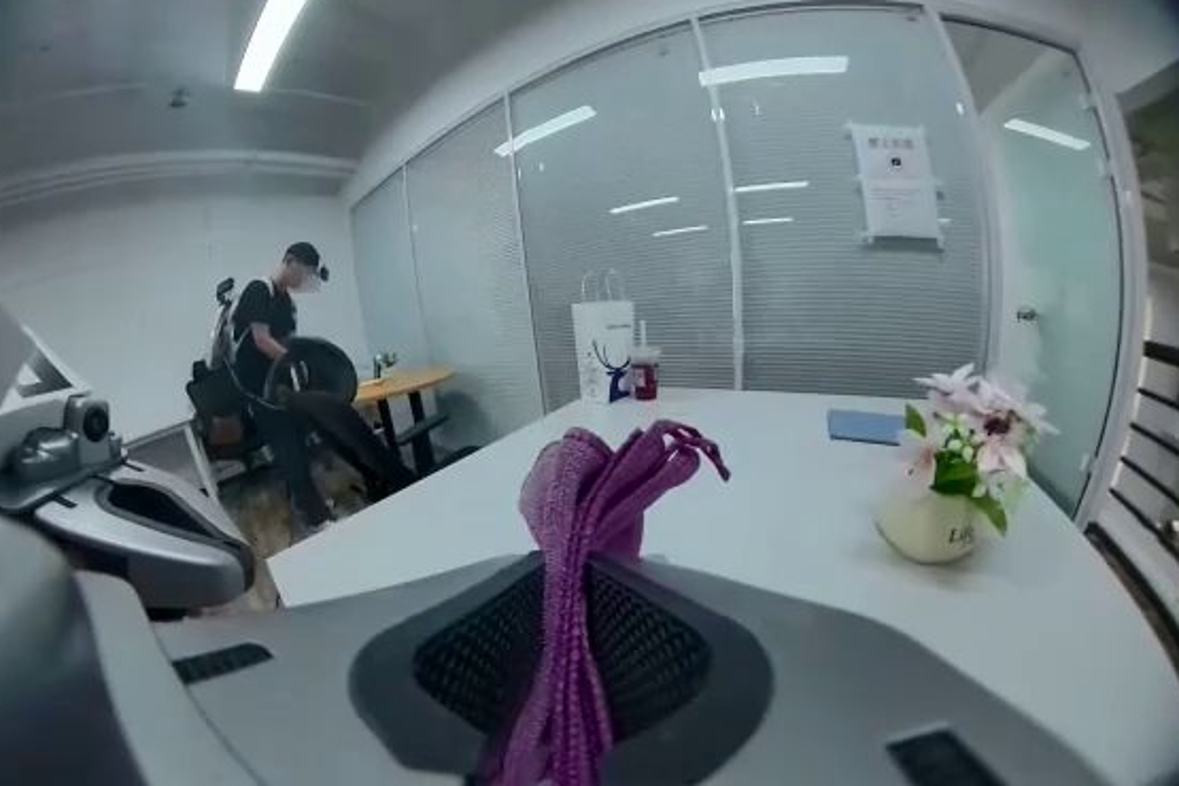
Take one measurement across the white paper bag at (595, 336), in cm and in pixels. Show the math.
True size ~ 16.3 cm
Endpoints: (574, 336), (631, 336)
Apparent size = 631 - 574 = 57 px
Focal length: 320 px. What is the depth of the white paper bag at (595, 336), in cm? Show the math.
Depth = focal length * true size / apparent size = 320 * 16.3 / 57 = 91.5 cm
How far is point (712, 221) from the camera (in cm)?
121.5
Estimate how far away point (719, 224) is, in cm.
120.2
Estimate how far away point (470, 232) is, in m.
1.967
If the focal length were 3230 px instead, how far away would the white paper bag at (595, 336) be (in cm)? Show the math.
Depth = focal length * true size / apparent size = 3230 * 16.3 / 57 = 923.7 cm
